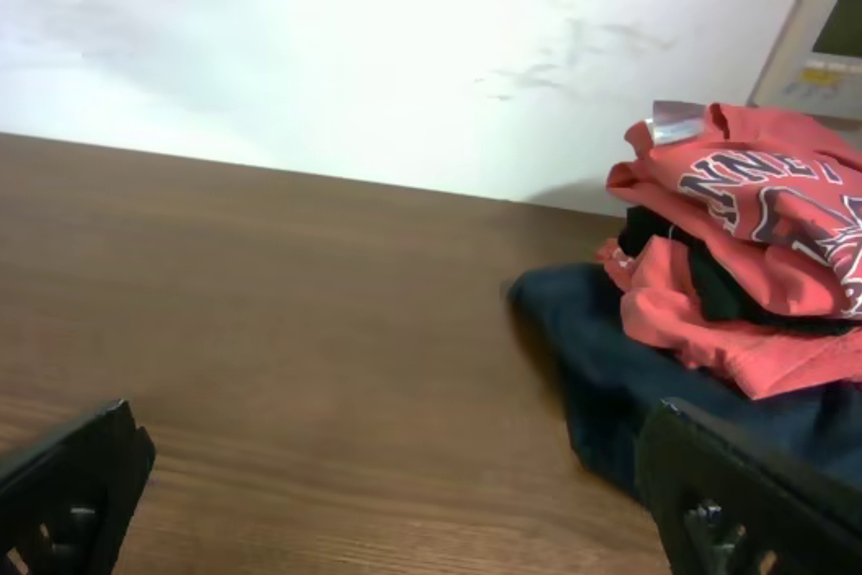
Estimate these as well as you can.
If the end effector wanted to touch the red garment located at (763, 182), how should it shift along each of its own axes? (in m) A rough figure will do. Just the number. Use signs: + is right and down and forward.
0.20, -0.01, 0.22
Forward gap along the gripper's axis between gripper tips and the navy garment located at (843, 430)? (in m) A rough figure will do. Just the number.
0.16
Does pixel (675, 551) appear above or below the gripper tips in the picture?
below
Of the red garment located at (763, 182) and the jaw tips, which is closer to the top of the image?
the red garment located at (763, 182)
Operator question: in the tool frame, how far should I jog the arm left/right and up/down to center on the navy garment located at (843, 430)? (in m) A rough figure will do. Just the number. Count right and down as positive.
0.25, 0.12
